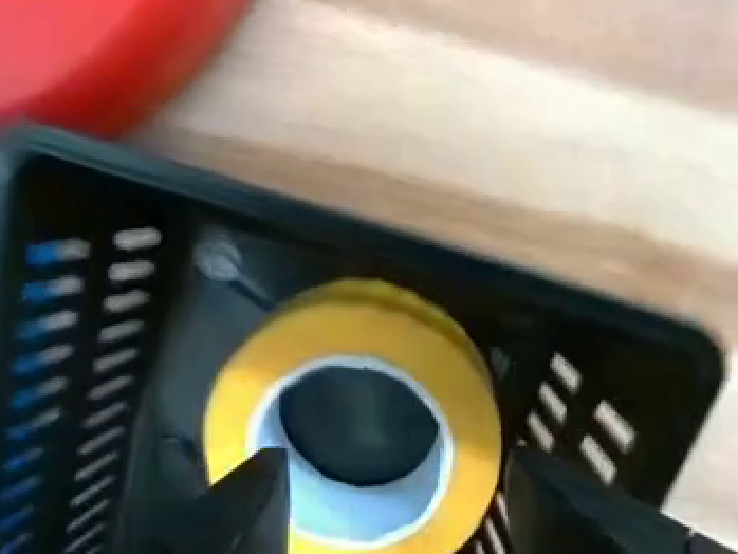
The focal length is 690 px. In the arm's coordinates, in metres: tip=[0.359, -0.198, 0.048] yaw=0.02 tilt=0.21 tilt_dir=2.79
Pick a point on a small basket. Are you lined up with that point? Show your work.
Small basket: pixel (144, 256)
Going straight down, the gripper lands at: (420, 433)
Gap right in the image ≈ -0.057 m
Gap up in the image ≈ 0.028 m
Image right, in the arm's axes = (cos(yaw), sin(yaw)) = (cos(0.02), sin(0.02)) = (1.000, 0.020)
Image up, in the arm's axes = (-sin(yaw), cos(yaw)) = (-0.020, 1.000)
Move = gap right × image right + gap up × image up = -0.057 × (1.000, 0.020) + 0.028 × (-0.020, 1.000) = (-0.058, 0.027) m
Target = tip + move = (0.359, -0.198) + (-0.058, 0.027) = (0.301, -0.171) m
Length of the move = √((-0.058)² + 0.027²) = 0.064 m
Lined up (within 0.02 m)? 0.064 ≥ 0.02, so no
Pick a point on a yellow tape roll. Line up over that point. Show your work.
Yellow tape roll: pixel (352, 324)
Going straight down, the gripper lands at: (420, 433)
Gap right in the image ≈ -0.012 m
Gap up in the image ≈ 0.019 m
Image right, in the arm's axes = (cos(yaw), sin(yaw)) = (cos(0.02), sin(0.02)) = (1.000, 0.020)
Image up, in the arm's axes = (-sin(yaw), cos(yaw)) = (-0.020, 1.000)
Move = gap right × image right + gap up × image up = -0.012 × (1.000, 0.020) + 0.019 × (-0.020, 1.000) = (-0.012, 0.019) m
Target = tip + move = (0.359, -0.198) + (-0.012, 0.019) = (0.347, -0.179) m
Length of the move = √((-0.012)² + 0.019²) = 0.022 m
Lined up already (within 0.02 m)? 0.022 ≥ 0.02, so no
